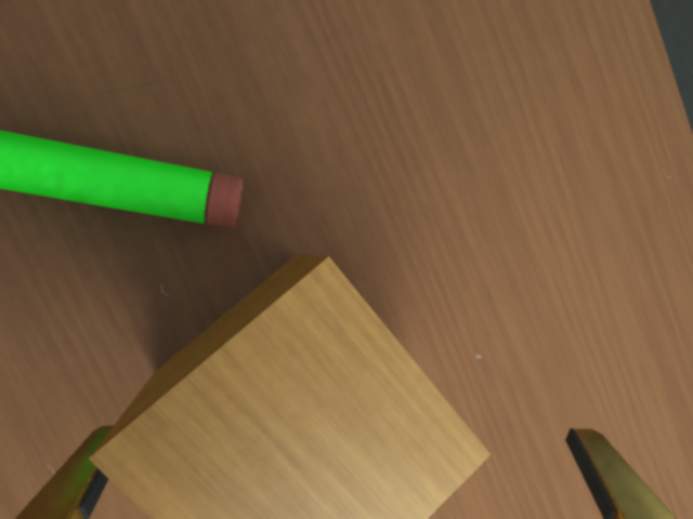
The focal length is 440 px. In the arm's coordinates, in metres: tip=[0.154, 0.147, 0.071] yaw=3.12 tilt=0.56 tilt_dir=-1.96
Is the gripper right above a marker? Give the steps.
Marker: pixel (117, 181)
Spot straight below the gripper: (317, 378)
Offset right in the image ~ -0.056 m
Offset up in the image ~ 0.060 m
Image right, in the arm's axes = (cos(yaw), sin(yaw)) = (cos(3.12), sin(3.12)) = (-1.000, 0.022)
Image up, in the arm's axes = (-sin(yaw), cos(yaw)) = (-0.022, -1.000)
Move = offset right * image right + offset up * image up = -0.056 * (-1.000, 0.022) + 0.060 * (-0.022, -1.000) = (0.055, -0.061) m
New position = tip + move = (0.154, 0.147) + (0.055, -0.061) = (0.209, 0.086) m
Distance to move = sqrt(0.055**2 + (-0.061)**2) = 0.082 m
Lined up (within 0.02 m)? 0.082 >= 0.02, so no
